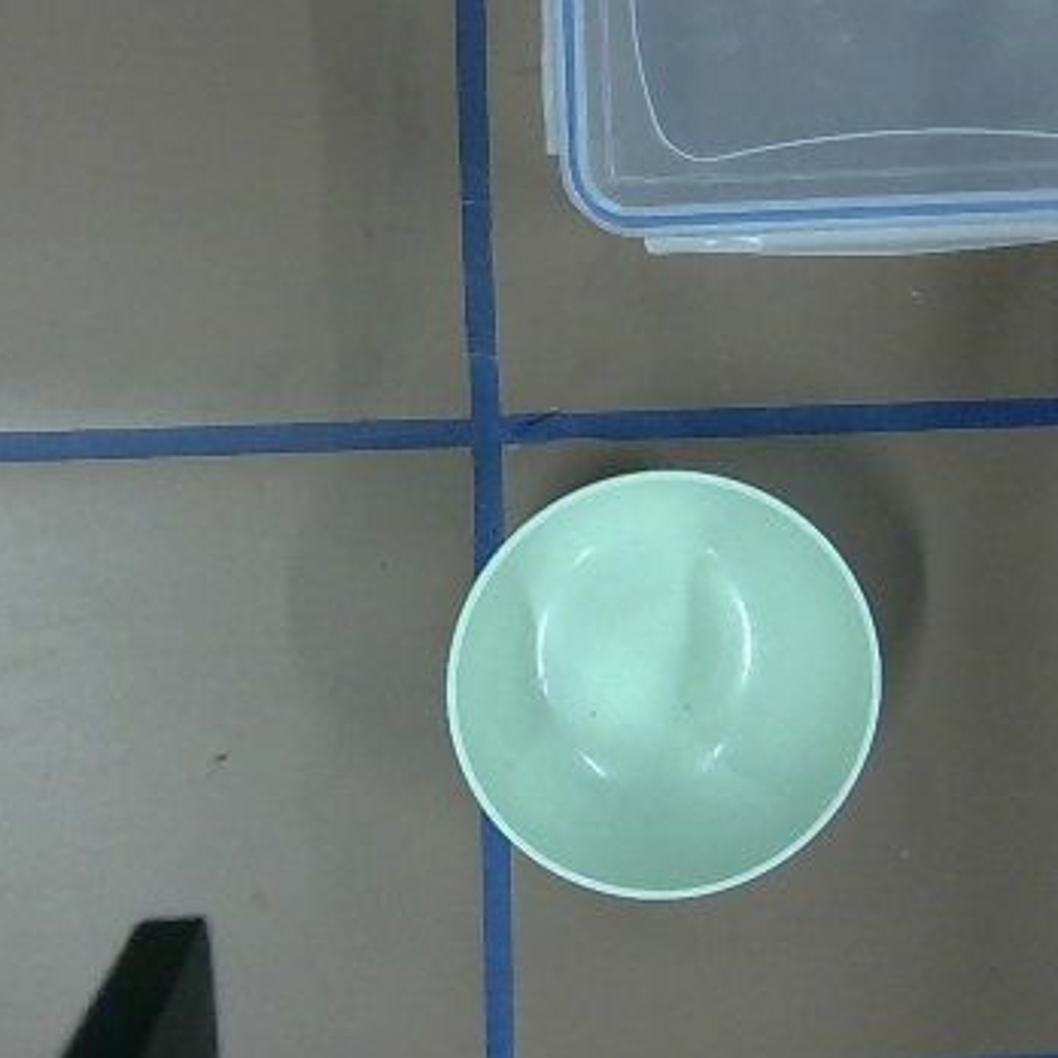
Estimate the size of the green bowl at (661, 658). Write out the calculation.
Real size ≈ 13.2 cm
Edge pixels: (448, 685), (880, 685)
Size in the image = 880 - 448 = 432 px
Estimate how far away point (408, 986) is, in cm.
49.4
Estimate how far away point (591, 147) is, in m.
0.39
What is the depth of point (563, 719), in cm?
47.7
